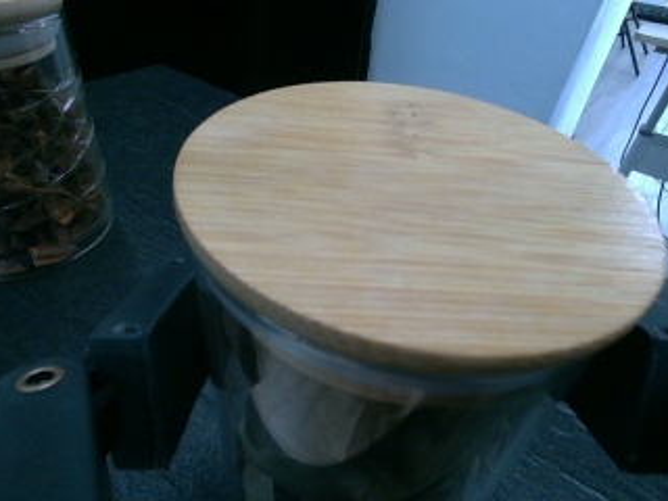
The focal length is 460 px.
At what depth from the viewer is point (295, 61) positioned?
5.084 ft

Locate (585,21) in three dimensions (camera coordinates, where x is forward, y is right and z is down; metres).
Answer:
(1.308, 0.731, -0.665)

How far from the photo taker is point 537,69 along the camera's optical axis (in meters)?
1.441

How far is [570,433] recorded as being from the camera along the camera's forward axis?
0.406 ft

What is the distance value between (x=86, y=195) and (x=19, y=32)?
56 millimetres

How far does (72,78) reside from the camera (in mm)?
145

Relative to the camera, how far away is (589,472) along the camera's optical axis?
0.120 meters

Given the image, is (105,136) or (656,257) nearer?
(656,257)

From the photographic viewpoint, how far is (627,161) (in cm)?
152.6

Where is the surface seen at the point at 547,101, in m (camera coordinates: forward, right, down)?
(1.473, 0.698, -0.487)

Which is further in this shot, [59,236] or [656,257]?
[59,236]

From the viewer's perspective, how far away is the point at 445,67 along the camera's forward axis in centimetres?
160.3

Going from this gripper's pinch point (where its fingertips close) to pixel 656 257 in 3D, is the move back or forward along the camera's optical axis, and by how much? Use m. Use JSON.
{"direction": "back", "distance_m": 0.051}

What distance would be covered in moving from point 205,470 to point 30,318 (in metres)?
0.086

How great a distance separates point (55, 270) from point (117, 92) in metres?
0.165

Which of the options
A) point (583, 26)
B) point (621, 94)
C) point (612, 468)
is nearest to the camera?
point (612, 468)

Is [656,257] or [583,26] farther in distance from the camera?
[583,26]

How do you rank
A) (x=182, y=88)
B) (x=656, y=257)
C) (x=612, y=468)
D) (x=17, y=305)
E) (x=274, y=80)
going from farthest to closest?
(x=274, y=80) > (x=182, y=88) > (x=17, y=305) > (x=612, y=468) > (x=656, y=257)

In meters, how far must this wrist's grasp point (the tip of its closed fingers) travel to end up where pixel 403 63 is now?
1.743

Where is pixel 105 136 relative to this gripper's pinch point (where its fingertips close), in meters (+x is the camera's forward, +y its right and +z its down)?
(0.126, -0.129, -0.067)

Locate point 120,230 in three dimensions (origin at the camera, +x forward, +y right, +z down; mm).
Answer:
(182, -86, -8)

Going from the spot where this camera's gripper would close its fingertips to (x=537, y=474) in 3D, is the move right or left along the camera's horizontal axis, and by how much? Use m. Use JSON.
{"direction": "right", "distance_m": 0.045}

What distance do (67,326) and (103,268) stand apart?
2.8 cm

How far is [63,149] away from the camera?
0.149 m

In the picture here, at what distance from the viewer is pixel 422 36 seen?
62.72 inches

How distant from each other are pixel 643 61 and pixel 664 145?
2.488m
